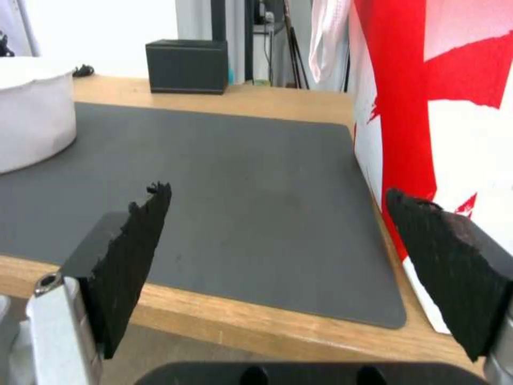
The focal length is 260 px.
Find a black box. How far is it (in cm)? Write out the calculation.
Location: (182, 66)
Edge pixels: (148, 66), (228, 67)
Span in the image = √((228 − 148)² + (67 − 66)²) = 80 px
Physical span ≈ 21.2 cm
Depth = focal length × physical span / span in the image = 260 × 21.2 / 80 = 68.9 cm
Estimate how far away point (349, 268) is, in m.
0.264
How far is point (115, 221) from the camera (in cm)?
9.0
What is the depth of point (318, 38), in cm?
30.0
